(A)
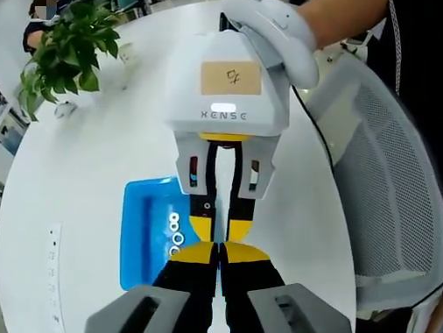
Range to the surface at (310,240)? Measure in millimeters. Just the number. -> 243
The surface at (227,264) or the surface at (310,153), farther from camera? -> surface at (310,153)
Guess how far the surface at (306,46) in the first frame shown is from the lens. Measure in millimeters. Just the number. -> 65
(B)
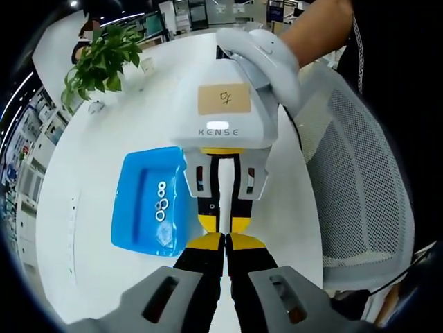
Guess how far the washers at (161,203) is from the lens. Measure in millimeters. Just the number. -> 236
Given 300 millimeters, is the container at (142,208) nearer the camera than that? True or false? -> true
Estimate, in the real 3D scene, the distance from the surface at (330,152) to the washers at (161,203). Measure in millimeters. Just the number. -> 346
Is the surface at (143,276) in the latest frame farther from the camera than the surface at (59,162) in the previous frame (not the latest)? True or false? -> false
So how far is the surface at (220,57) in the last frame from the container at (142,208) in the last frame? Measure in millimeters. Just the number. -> 261
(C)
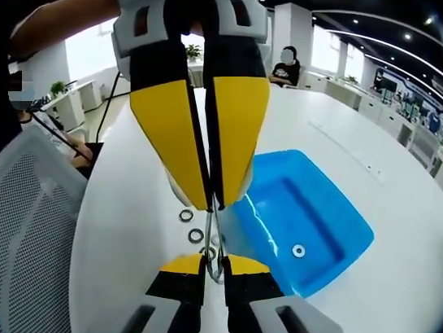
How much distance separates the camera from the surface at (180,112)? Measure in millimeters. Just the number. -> 55
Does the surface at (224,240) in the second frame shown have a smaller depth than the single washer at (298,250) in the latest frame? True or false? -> true
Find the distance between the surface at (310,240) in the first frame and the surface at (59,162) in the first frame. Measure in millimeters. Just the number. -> 618
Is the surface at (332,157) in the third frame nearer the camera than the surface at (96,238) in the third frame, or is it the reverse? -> surface at (96,238) in the third frame
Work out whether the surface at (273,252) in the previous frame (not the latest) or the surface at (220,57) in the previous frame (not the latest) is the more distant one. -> surface at (273,252) in the previous frame (not the latest)
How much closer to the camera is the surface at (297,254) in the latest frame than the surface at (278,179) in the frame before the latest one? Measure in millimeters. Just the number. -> 87
